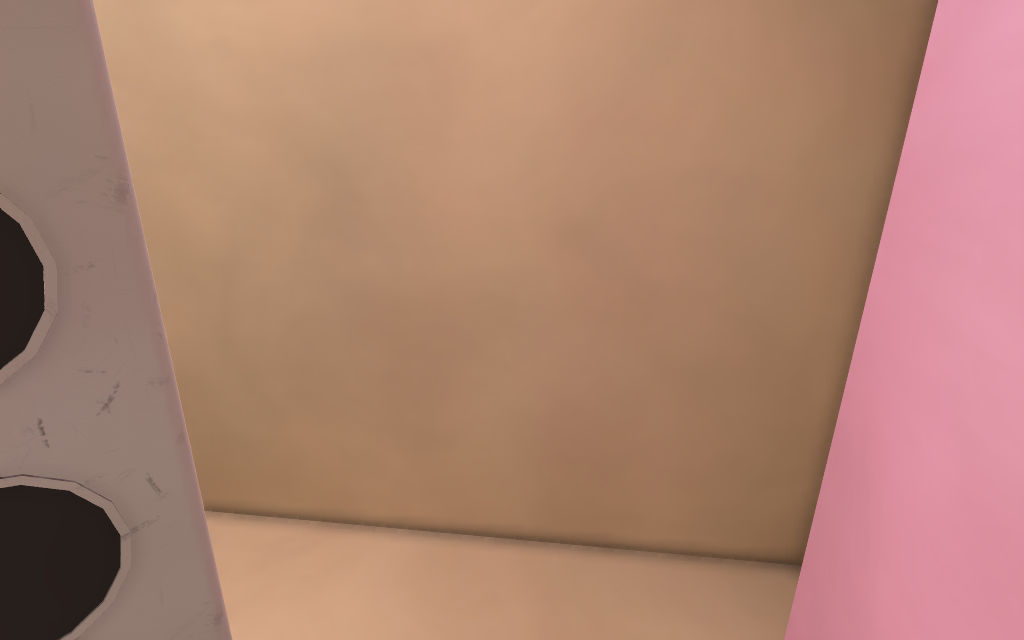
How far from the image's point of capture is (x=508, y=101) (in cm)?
95.5

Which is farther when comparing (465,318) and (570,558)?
(570,558)

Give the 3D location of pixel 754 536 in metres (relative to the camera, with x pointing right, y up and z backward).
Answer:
(0.474, -0.423, -1.200)

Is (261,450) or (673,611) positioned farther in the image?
(261,450)

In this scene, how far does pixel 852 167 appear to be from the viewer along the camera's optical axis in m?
0.93

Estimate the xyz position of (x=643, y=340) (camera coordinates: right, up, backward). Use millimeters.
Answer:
(231, -36, -1076)

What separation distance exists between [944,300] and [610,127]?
0.59m

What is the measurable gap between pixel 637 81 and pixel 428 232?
412 mm

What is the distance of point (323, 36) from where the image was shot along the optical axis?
95.1cm

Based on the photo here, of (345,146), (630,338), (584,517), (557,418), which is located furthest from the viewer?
(584,517)

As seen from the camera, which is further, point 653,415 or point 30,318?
point 653,415

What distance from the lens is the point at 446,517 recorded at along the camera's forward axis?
1.27m

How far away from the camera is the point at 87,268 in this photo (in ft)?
0.60

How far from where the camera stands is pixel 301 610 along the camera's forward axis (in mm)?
1097

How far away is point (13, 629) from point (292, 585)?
106.0 cm

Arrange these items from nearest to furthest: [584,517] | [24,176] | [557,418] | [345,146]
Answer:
[24,176]
[345,146]
[557,418]
[584,517]

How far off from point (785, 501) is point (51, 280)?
4.047 feet

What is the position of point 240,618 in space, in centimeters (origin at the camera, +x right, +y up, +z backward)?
(-47.8, -52.5, -107.9)

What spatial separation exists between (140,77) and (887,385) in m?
1.15

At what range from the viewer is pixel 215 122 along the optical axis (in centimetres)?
102.1

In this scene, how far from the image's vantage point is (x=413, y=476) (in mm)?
1242

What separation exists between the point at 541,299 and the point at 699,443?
40.3cm

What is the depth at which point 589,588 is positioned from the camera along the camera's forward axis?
1152mm
